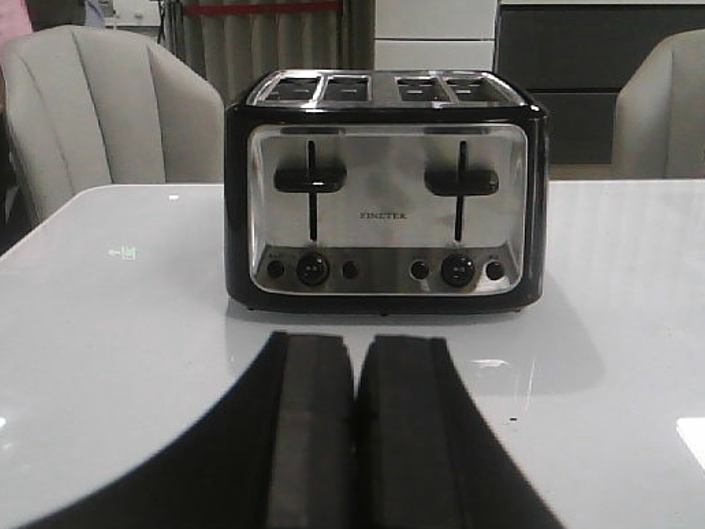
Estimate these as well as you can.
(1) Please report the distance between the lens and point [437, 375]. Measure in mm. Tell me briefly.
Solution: Point [437, 375] is at a depth of 105 mm.
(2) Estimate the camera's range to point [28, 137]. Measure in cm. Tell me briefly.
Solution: Seen from the camera, point [28, 137] lies at a depth of 139.7 cm.
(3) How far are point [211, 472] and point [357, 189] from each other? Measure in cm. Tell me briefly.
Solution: The vector from point [211, 472] to point [357, 189] has a length of 44.4 cm.
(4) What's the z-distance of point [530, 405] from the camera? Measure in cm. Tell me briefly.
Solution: In camera coordinates, point [530, 405] has a depth of 44.7 cm.
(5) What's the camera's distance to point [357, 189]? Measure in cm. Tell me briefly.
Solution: Point [357, 189] has a depth from the camera of 51.3 cm.
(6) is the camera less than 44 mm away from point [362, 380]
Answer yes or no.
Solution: no
